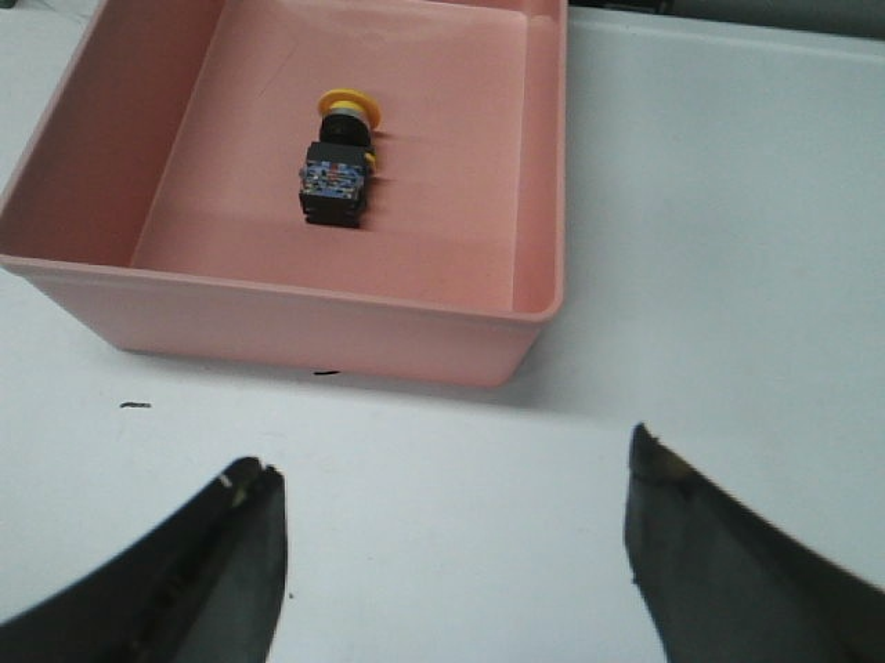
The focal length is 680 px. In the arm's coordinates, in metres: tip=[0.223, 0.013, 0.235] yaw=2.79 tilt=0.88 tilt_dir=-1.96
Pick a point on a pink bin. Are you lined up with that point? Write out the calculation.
Pink bin: at (152, 213)
Going straight down, the gripper lands at: (436, 631)
Error right in the image ≈ -0.169 m
Error up in the image ≈ 0.228 m
Image right, in the arm's axes = (cos(yaw), sin(yaw)) = (cos(2.79), sin(2.79)) = (-0.939, 0.344)
Image up, in the arm's axes = (-sin(yaw), cos(yaw)) = (-0.344, -0.939)
Move = error right × image right + error up × image up = -0.169 × (-0.939, 0.344) + 0.228 × (-0.344, -0.939) = (0.080, -0.272) m
Target = tip + move = (0.223, 0.013) + (0.080, -0.272) = (0.303, -0.259) m
Length of the move = √(0.080² + (-0.272)²) = 0.284 m
Lined up (within 0.02 m)? 0.284 ≥ 0.02, so no
